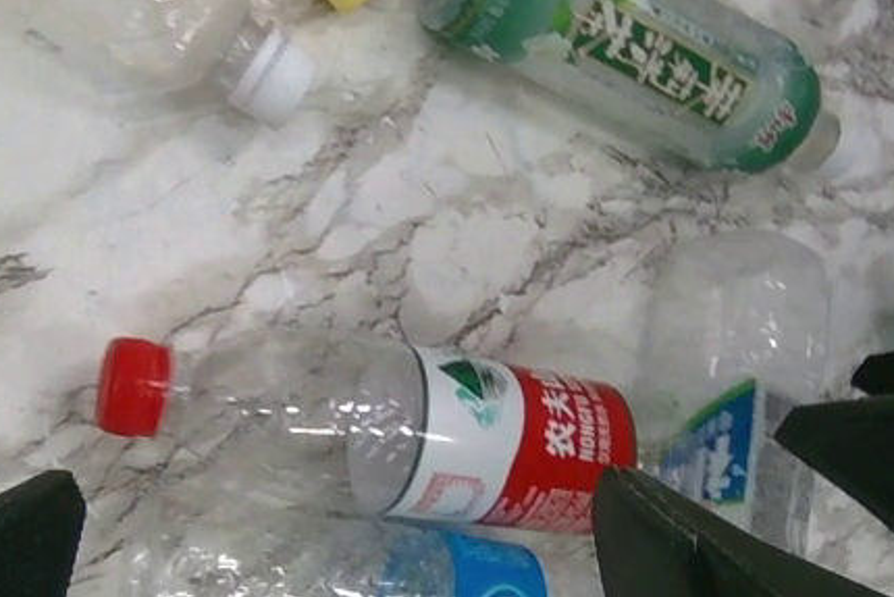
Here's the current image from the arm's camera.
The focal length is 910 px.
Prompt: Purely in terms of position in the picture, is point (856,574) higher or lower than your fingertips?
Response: lower

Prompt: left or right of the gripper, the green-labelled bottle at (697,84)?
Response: right

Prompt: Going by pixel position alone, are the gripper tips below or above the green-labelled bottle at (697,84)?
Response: below

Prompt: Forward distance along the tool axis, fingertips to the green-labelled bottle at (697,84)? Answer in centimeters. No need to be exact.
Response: 25 cm

